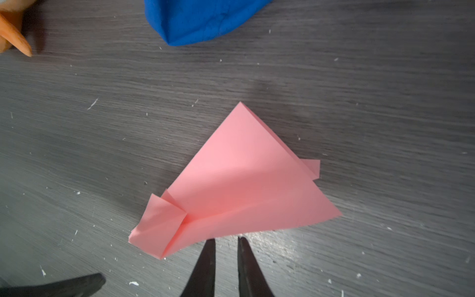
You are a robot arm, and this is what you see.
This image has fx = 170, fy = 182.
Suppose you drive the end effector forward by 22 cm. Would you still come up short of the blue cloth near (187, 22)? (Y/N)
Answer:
N
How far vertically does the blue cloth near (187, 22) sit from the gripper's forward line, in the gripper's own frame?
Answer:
Seen from the wrist camera, the blue cloth near (187, 22) sits off the gripper axis vertically, at 11.2 cm up.
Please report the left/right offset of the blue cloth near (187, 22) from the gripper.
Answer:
The off-center distance of the blue cloth near (187, 22) from the gripper centerline is 2.8 cm to the left.
